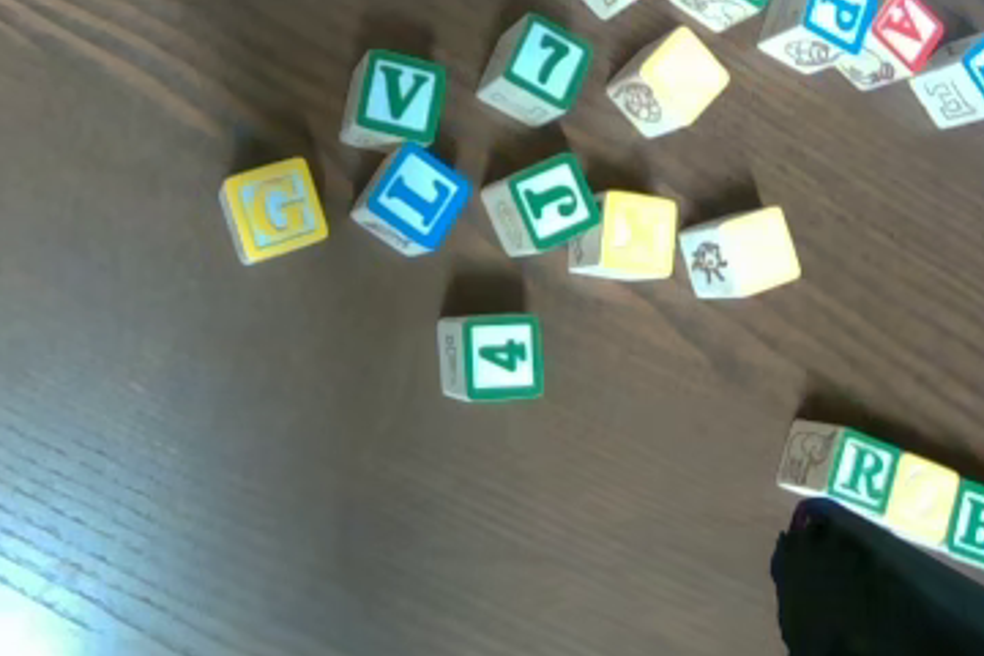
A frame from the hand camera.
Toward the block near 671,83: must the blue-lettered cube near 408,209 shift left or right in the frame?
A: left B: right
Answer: B
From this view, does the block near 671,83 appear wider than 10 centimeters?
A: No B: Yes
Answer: A
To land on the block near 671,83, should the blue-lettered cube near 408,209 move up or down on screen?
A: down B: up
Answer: B
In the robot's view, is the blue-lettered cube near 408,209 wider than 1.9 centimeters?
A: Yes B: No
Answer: A
